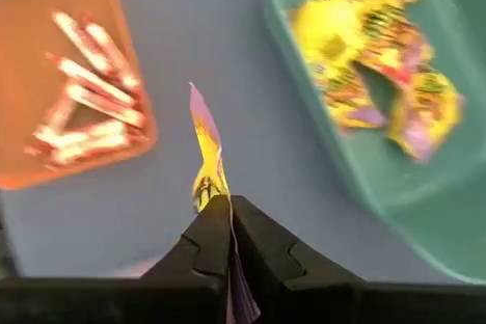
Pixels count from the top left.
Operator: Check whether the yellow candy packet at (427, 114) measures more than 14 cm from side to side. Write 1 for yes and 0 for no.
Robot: 0
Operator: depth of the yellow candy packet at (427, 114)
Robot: 10.6 in
